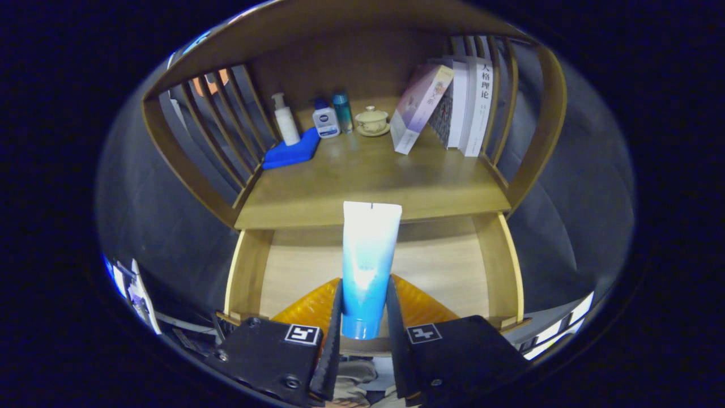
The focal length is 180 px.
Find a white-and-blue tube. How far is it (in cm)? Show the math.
Pixel: (367, 266)
Opposite edges: (342, 270), (390, 271)
Size in pixels = sqrt((390 - 342)**2 + (271 - 270)**2) = 48 px
Physical size ~ 3.3 cm
Distance from the camera = focal length * physical size / size in pixels = 180 * 3.3 / 48 = 12.4 cm
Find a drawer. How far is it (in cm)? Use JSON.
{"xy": [442, 266], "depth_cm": 32.5}
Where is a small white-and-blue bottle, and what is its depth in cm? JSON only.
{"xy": [325, 120], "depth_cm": 41.5}
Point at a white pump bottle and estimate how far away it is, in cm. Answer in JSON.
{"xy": [285, 119], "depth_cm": 39.6}
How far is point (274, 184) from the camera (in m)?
0.371
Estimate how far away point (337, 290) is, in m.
0.118
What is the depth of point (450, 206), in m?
0.274
